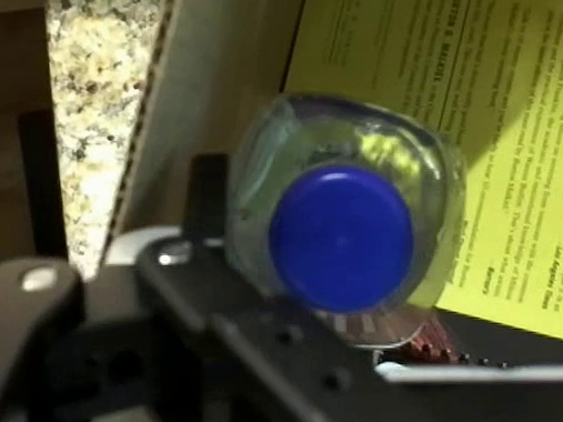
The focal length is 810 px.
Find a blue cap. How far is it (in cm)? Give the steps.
Location: (339, 230)
Endpoints: (341, 166), (341, 312)
Span in the image = 312 - 166 = 146 px
Actual span ≈ 3.2 cm
Distance = focal length · actual span / span in the image = 810 · 3.2 / 146 = 17.8 cm
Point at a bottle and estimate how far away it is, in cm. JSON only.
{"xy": [349, 180], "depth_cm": 17.5}
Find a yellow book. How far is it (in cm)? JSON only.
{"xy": [511, 63], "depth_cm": 33.8}
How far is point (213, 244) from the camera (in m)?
0.125
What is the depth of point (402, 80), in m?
0.342
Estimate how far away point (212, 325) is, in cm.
9.7
